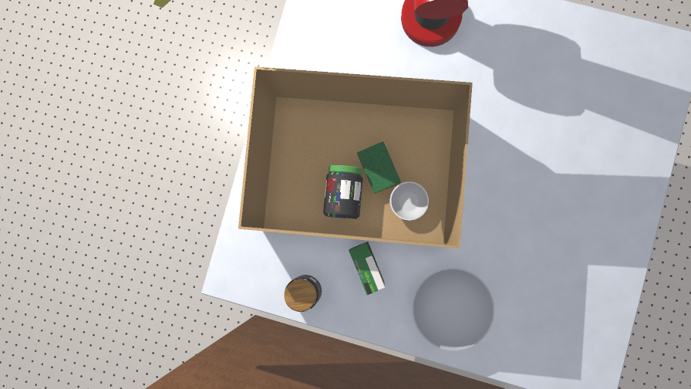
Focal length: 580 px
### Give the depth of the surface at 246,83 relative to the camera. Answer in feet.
Roughly 7.2 ft from the viewpoint.

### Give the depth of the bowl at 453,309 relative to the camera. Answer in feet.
Roughly 4.1 ft from the viewpoint.

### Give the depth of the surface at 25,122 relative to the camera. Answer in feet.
Roughly 7.3 ft from the viewpoint.

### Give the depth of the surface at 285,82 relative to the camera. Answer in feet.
Roughly 3.8 ft from the viewpoint.

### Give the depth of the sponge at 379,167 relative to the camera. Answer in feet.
Roughly 4.1 ft from the viewpoint.

